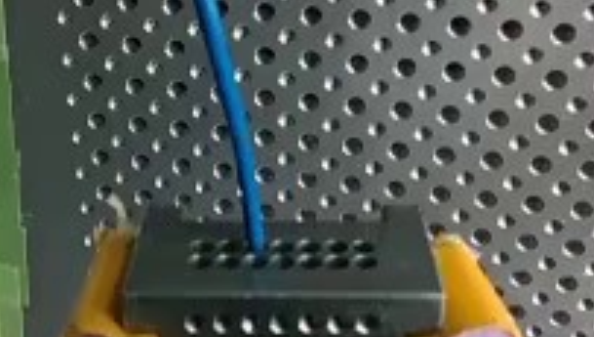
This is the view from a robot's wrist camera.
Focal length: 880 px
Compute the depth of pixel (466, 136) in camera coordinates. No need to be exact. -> 39 centimeters
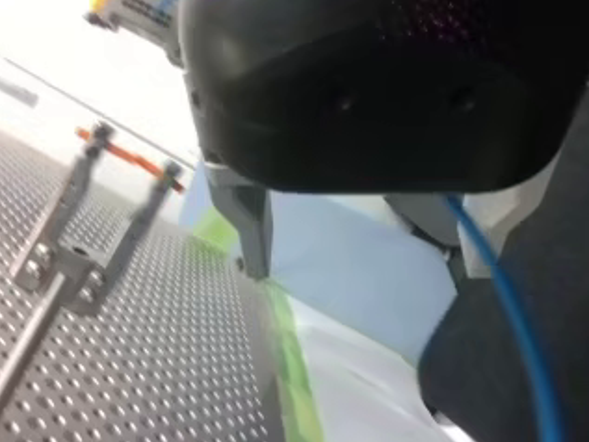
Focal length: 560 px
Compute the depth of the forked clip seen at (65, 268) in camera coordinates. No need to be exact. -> 21 centimeters
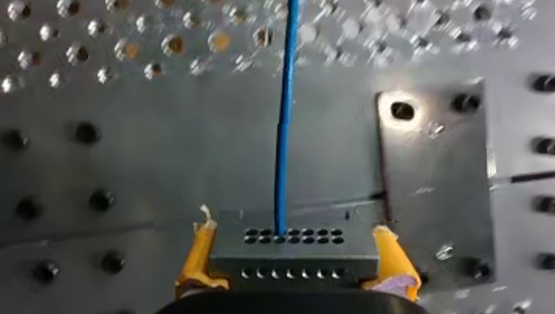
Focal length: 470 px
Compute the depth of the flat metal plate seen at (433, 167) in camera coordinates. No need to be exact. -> 22 centimeters
